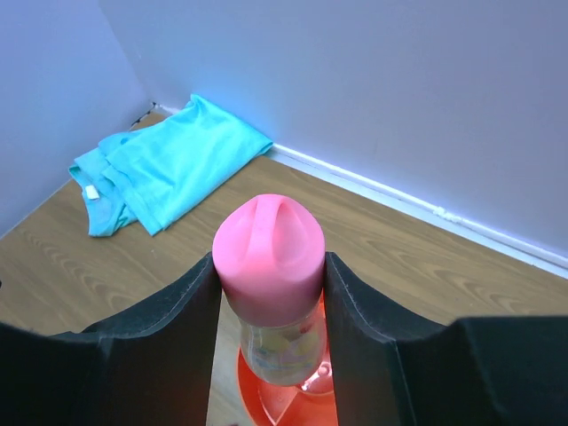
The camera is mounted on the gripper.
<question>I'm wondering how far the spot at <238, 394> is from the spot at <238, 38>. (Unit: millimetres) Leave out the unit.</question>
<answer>451</answer>
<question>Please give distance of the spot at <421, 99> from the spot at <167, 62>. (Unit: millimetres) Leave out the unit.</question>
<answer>453</answer>
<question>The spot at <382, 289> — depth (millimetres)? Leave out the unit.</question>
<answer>427</answer>
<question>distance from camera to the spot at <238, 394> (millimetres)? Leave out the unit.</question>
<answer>381</answer>
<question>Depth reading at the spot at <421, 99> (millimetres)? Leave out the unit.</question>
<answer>388</answer>
